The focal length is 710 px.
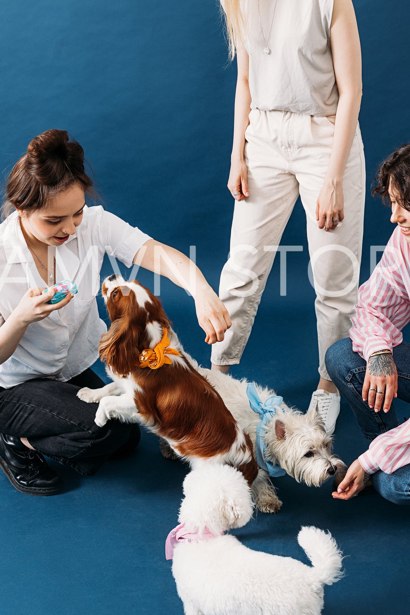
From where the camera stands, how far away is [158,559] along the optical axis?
2104mm

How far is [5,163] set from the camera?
365cm

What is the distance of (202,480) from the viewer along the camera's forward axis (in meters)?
1.74

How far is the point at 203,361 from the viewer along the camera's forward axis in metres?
3.10

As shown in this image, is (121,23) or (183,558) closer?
(183,558)

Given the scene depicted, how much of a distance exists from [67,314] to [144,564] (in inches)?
31.6

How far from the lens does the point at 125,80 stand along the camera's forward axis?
3.46 metres

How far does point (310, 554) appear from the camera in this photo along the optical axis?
1.63 m

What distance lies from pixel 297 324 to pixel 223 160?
0.94 metres

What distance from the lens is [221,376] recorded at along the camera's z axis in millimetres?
2457

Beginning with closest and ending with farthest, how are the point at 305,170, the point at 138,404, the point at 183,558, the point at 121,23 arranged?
the point at 183,558 → the point at 138,404 → the point at 305,170 → the point at 121,23

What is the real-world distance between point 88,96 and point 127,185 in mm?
484

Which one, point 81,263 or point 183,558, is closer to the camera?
point 183,558

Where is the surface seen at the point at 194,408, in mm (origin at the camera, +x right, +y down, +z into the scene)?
(-30, 289, 2041)

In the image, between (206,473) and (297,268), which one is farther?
(297,268)

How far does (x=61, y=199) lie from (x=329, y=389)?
4.27 ft

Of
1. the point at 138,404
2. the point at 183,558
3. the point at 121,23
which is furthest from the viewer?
the point at 121,23

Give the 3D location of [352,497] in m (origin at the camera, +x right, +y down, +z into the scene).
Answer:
(0.49, 0.63, 2.33)

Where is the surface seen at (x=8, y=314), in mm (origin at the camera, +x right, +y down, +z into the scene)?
(-607, 20, 2206)

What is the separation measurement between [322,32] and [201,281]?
3.07 ft

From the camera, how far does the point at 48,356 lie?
2.35 meters

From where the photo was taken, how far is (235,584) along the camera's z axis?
157 centimetres

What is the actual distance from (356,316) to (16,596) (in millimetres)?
1299
